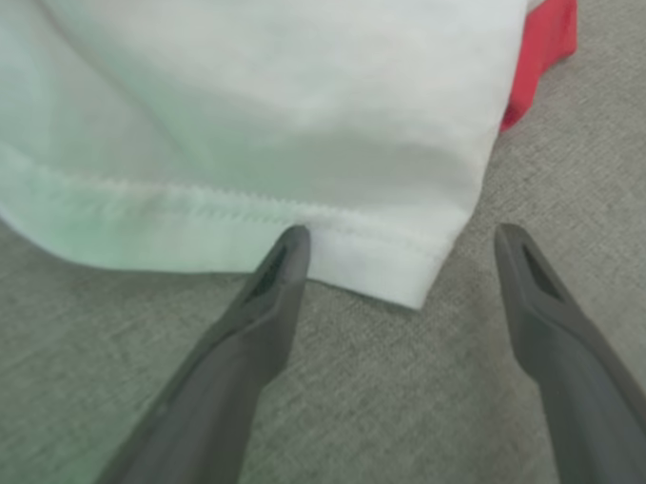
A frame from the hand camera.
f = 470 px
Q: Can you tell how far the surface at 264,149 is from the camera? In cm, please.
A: around 10.0 centimetres
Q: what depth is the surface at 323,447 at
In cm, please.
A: around 9.3 centimetres
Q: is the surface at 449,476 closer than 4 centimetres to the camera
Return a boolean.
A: false
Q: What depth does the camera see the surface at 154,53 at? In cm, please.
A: around 9.2 centimetres
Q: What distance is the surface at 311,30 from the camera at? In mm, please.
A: around 94 millimetres
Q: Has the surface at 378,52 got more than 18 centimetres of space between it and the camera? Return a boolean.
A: false
